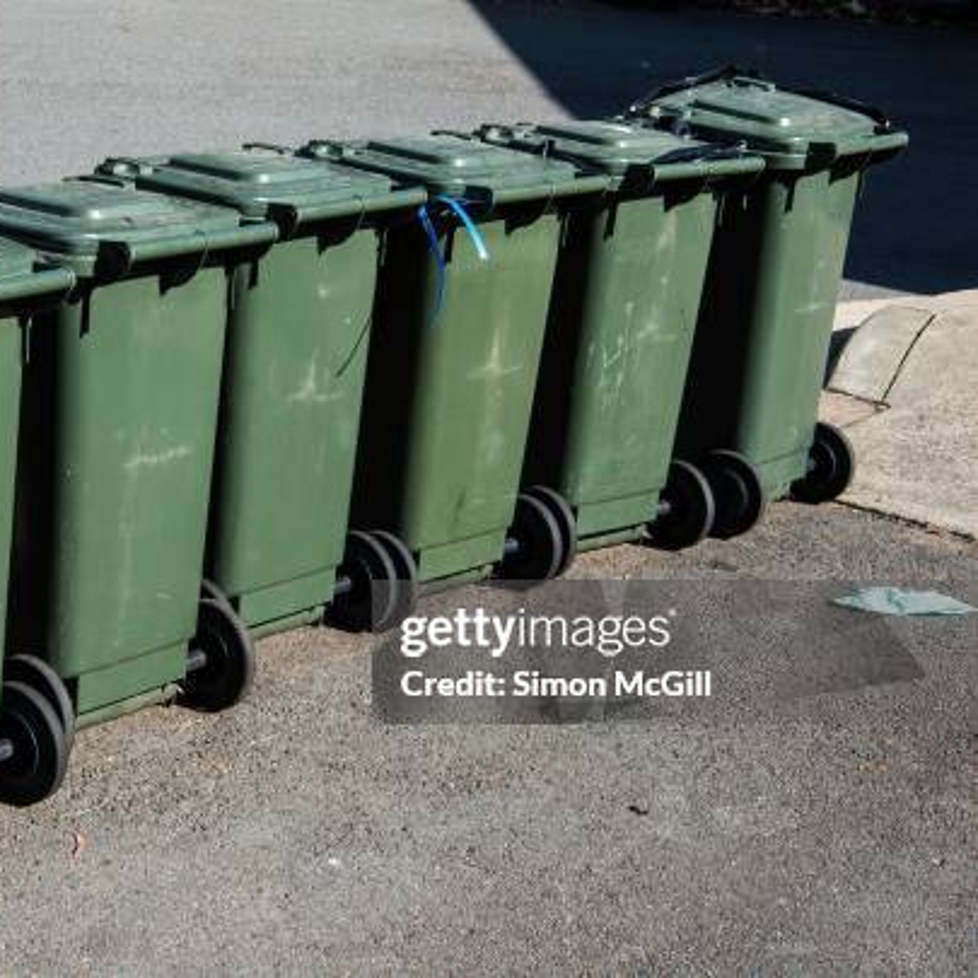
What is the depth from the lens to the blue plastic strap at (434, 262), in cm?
630.5
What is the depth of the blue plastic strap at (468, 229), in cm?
624.6
